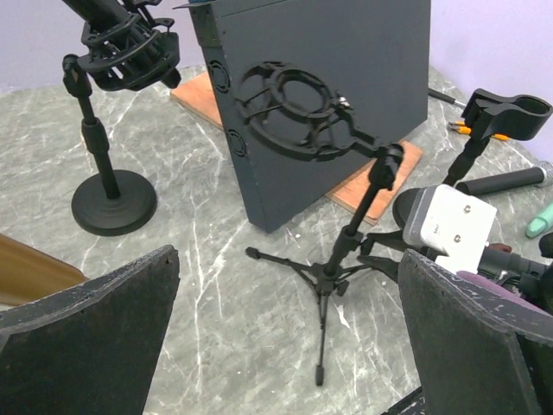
Q1. point column 433, row 194 or the tripod stand near column 351, row 227 nearer to camera
Format: JSON
A1. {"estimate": "point column 433, row 194"}

Q2. Find the depth of point column 0, row 326. [inches] Format: JSON
A2. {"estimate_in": 2.9}

Q3. Please tell me the depth of point column 75, row 198 as seen from the camera. [inches] Format: JSON
A3. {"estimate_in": 20.8}

Q4. Which is the more faraway one, point column 218, row 58 or point column 117, row 370? Format: JSON
A4. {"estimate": "point column 218, row 58"}

Q5. Please verify whether the lens is less than 12 inches from point column 123, row 160. Format: JSON
A5. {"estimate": false}

Q6. distance from point column 0, row 326 to the tripod stand near column 351, row 227, in inches? Format: JSON
A6. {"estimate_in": 12.6}

Q7. How far back from the lens is point column 368, row 109, in inches? Format: JSON
A7. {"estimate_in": 23.1}

